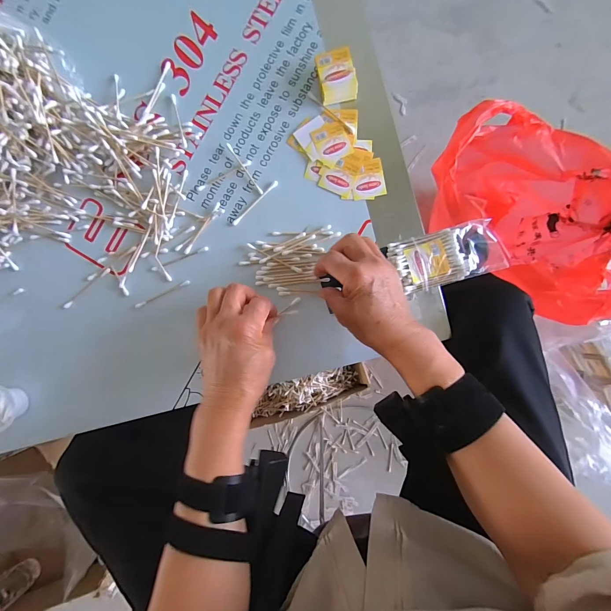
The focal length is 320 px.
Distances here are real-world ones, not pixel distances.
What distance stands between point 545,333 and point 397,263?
0.452 meters

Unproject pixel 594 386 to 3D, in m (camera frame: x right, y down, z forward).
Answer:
(0.621, 0.174, 0.689)

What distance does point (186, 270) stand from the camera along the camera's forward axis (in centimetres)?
39.3

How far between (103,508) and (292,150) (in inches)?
18.20

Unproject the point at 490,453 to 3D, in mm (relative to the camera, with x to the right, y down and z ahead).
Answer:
(144, 115, 249)

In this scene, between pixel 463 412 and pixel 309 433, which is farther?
pixel 309 433

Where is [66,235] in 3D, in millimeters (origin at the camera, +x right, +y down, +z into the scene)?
(-295, -87, 396)

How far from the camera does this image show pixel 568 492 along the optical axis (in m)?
0.227

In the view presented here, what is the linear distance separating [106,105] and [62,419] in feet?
1.301

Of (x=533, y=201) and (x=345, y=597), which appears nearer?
(x=345, y=597)

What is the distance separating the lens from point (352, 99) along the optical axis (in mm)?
383

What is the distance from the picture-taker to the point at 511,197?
770 millimetres

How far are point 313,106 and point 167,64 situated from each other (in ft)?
0.618

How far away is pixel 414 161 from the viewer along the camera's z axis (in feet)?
2.733

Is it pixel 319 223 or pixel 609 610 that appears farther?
pixel 319 223

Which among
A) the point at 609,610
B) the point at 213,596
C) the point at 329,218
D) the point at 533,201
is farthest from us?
the point at 533,201

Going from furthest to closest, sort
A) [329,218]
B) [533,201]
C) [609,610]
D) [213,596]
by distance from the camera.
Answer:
1. [533,201]
2. [329,218]
3. [213,596]
4. [609,610]

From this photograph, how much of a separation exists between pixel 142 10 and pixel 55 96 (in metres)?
0.156

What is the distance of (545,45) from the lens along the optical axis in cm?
83.2

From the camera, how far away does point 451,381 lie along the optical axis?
27.6 centimetres

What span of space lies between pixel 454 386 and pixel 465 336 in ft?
0.369

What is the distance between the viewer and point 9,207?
372 mm

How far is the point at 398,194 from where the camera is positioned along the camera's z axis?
38.0 centimetres
